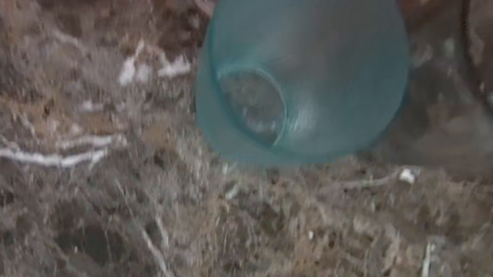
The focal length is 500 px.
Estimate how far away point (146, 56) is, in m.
0.304
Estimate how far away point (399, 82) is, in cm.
19.4
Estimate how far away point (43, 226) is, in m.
0.287
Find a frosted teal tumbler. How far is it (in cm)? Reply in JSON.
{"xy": [308, 83], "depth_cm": 19.5}
